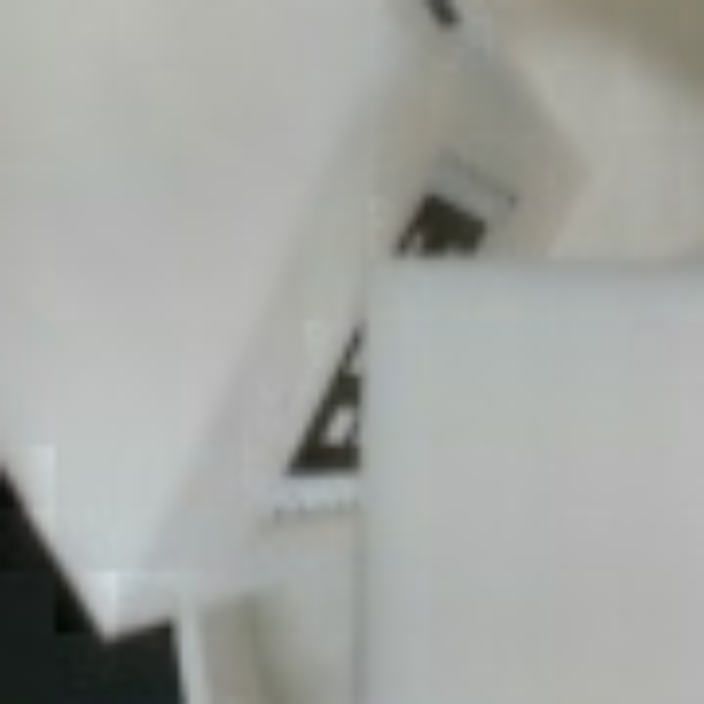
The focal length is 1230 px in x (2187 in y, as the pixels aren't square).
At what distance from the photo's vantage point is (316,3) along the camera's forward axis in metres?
0.09

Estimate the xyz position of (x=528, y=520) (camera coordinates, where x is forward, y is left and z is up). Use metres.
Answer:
(0.078, -0.011, -0.006)

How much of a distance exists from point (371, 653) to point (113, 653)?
0.12 m

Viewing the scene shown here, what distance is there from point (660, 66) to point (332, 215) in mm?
90

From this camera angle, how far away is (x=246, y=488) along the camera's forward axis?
0.348ft

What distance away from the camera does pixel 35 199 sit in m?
0.10

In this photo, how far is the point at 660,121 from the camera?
0.17 m

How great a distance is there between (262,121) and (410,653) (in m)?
0.03

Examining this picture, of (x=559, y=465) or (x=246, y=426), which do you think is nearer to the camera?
(x=559, y=465)

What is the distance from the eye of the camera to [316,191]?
9.1 cm

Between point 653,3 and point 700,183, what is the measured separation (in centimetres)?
1.5

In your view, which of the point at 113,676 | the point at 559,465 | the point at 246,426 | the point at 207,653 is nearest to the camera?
the point at 559,465

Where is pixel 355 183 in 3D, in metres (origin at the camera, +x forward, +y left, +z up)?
(0.095, 0.000, 0.007)

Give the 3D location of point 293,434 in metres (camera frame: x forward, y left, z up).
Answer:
(0.109, 0.005, -0.004)

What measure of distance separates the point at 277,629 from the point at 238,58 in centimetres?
9.6

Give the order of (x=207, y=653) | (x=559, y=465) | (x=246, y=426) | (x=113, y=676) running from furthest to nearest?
(x=113, y=676)
(x=207, y=653)
(x=246, y=426)
(x=559, y=465)

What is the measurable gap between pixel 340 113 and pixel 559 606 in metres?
0.03

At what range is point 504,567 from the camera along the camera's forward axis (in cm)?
7.8

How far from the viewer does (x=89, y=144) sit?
0.307ft

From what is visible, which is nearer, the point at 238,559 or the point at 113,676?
the point at 238,559

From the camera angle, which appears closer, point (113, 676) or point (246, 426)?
point (246, 426)

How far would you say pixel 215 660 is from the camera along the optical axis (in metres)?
0.16

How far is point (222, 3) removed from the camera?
9.1 cm
